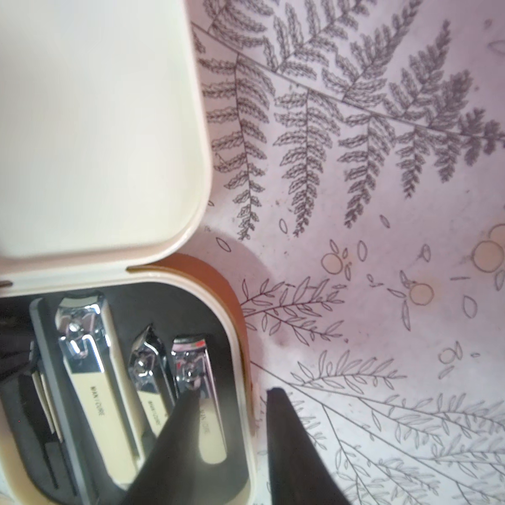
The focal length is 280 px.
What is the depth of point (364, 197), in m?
0.10
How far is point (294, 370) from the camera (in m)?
0.12
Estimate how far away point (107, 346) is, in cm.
9.3
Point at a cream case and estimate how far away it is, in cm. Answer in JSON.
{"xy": [21, 135], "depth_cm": 7.9}
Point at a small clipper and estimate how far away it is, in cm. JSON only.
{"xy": [189, 349], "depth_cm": 9.2}
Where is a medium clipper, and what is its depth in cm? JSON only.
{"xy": [88, 341], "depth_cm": 9.1}
